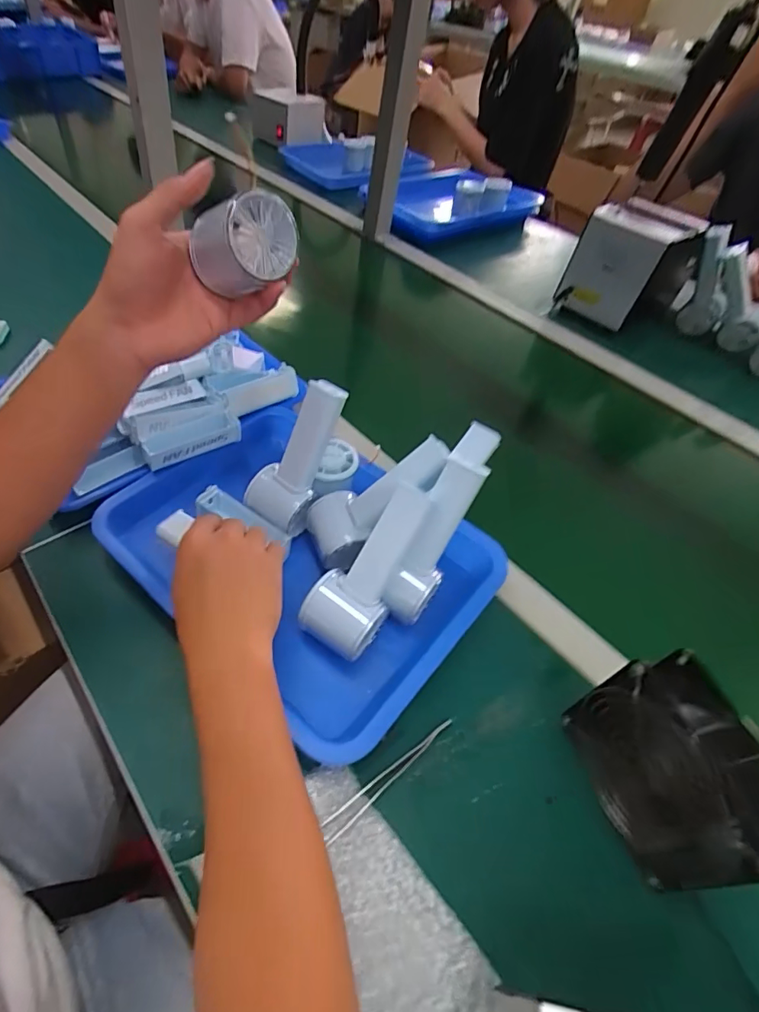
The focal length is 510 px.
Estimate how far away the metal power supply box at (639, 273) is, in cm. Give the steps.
Endpoints: (657, 204), (602, 328)
Actual span ≈ 21.4 cm
Span in pixels = √((657 - 602)² + (328 - 204)²) = 136 px
Distance = focal length × actual span / span in pixels = 510 × 21.4 / 136 = 80.2 cm
